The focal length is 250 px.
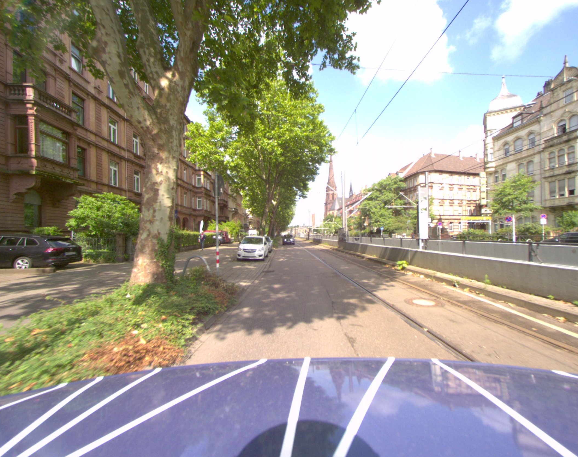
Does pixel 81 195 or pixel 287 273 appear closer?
pixel 287 273

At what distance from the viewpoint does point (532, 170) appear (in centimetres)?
3006

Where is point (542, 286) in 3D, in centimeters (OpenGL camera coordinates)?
(508, -116, -455)

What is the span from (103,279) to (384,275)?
10.5 meters

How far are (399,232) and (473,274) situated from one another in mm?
54381

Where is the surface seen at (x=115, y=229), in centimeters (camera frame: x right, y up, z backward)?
(-902, -6, -1386)

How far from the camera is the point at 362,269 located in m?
11.7

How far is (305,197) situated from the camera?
1738 inches

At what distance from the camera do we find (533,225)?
961 inches

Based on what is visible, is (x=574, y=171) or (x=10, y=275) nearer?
(x=10, y=275)

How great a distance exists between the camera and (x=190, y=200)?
3985 centimetres

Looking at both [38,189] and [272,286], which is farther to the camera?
[38,189]

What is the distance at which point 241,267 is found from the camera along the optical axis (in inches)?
495

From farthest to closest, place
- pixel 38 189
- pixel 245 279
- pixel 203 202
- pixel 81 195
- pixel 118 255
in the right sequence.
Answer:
pixel 203 202
pixel 81 195
pixel 38 189
pixel 118 255
pixel 245 279

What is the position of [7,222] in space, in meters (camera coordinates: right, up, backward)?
(-14.45, 0.30, -14.09)

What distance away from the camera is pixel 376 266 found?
12.0 metres

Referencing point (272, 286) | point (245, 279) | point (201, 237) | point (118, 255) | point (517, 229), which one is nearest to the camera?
point (272, 286)

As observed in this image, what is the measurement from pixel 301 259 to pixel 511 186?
23.5 metres

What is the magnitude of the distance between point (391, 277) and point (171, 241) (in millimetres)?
7568

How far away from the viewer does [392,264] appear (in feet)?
37.6

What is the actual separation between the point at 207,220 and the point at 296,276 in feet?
129

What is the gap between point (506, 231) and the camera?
27.5 m

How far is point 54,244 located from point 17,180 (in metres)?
6.38
